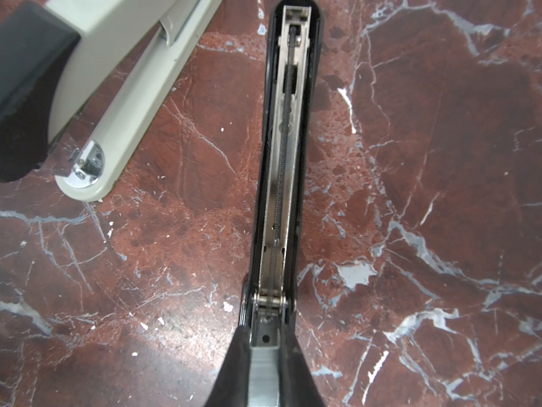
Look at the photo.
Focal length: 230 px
Query: How far is the spot at (x=510, y=81) from where the picture was taken? Reply in plain English.
Result: It's about 138 mm away.
Query: How far is the spot at (x=351, y=343) from where the picture was taken? Reply in plain English.
Result: It's about 135 mm away.
Query: How far is the beige-and-black stapler at (x=120, y=88) from where the picture was taken? Reply in plain English.
Result: It's about 142 mm away.
